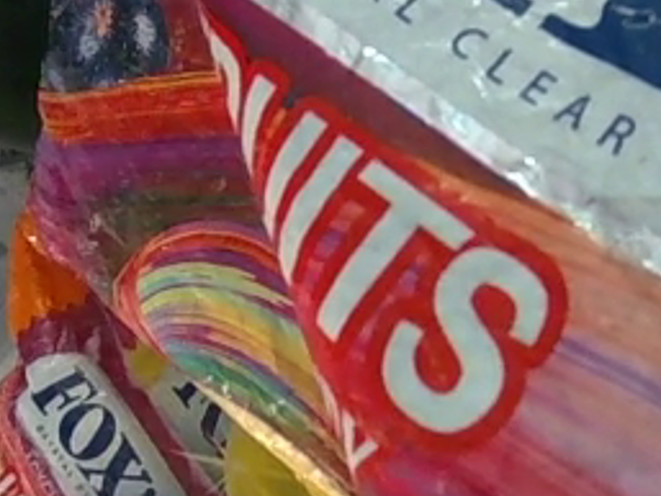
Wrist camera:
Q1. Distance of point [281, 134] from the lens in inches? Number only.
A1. 2.8

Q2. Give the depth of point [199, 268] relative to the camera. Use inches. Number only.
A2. 3.7

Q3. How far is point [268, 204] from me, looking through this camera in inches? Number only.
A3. 2.9

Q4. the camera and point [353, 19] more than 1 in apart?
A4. Yep

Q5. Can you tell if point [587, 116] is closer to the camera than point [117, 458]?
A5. Yep

